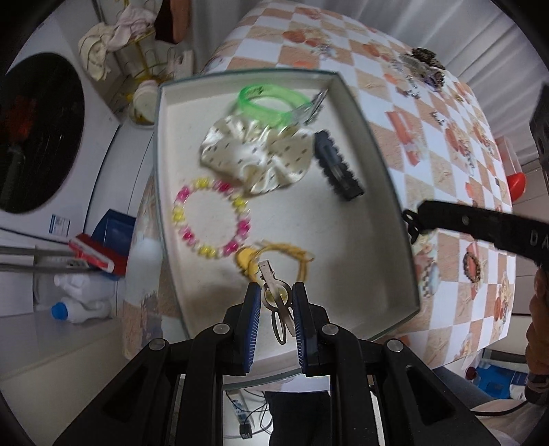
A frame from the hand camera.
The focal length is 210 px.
> does the cream dotted scrunchie seen at (x=257, y=154) exceed 40 centimetres in distance from the camera
(Y/N)
N
> Okay, the beige hair clip seen at (x=274, y=292) versus the black scalloped clip seen at (x=338, y=168): which one's closer to the camera?
the beige hair clip
> what is the distance from camera to point (x=424, y=132) minus the distance to point (x=208, y=154)
approximately 8.6 centimetres
